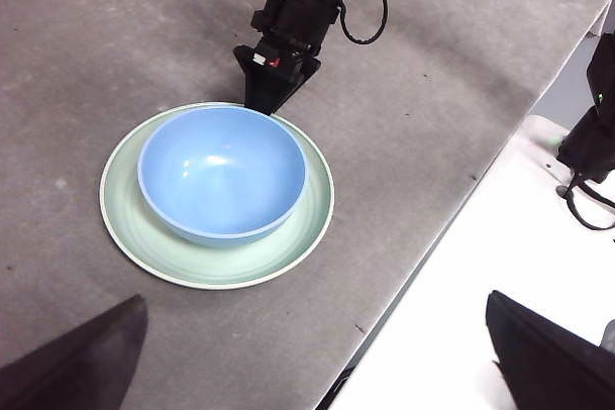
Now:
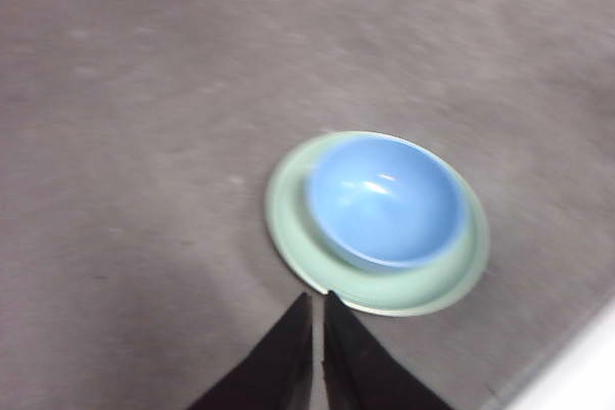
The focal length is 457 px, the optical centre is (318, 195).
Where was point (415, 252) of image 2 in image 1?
[267, 216]
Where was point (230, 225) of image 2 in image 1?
[61, 234]
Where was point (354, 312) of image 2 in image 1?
[217, 292]
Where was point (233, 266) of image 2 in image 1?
[72, 277]
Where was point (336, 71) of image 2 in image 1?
[159, 42]
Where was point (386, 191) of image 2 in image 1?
[225, 161]
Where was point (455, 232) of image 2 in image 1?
[300, 188]
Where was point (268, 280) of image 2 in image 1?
[115, 282]
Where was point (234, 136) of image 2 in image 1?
[50, 134]
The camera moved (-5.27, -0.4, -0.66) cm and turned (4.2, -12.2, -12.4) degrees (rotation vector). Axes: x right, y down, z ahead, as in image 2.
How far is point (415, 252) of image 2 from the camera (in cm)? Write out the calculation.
In image 1: (267, 216)
Lens distortion: small
Without the rotation = (267, 216) rotated by (-4.2, 12.2, 12.4) degrees = (357, 249)
Shift in x = 357 - 415 = -58 px
Pixels from centre = 357 - 318 = 39 px
Depth = (focal length * move right - pixels from centre * move ahead) / shift = (457 * (-5.27) - 39 * (-0.66)) / (-58) = (-2408.39 - (-25.74)) / (-58) = -2382.65 / (-58) = 41.1 cm
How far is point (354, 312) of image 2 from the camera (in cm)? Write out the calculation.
In image 1: (217, 292)
Lens distortion: small
Without the rotation = (217, 292) rotated by (-4.2, 12.2, 12.4) degrees = (293, 311)
Shift in x = 293 - 354 = -61 px
Pixels from centre = 293 - 318 = -25 px
Depth = (focal length * move right - pixels from centre * move ahead) / shift = (457 * (-5.27) - (-25) * (-0.66)) / (-61) = (-2408.39 - 16.5) / (-61) = -2424.89 / (-61) = 39.8 cm
